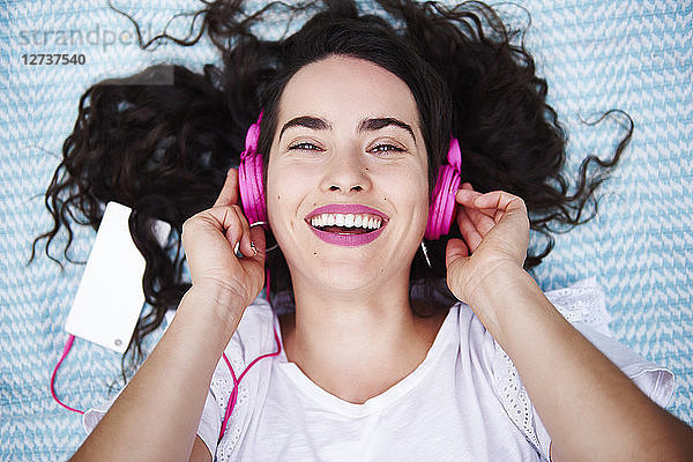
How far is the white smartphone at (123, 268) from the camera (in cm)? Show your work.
Edge pixels: (130, 208), (82, 339)
True span across the view ≈ 12.2 cm
Span in the image = √((130 - 82)² + (339 - 208)²) = 140 px
Focal length ≈ 1060 px
Depth = focal length · true span / span in the image = 1060 · 12.2 / 140 = 92.4 cm
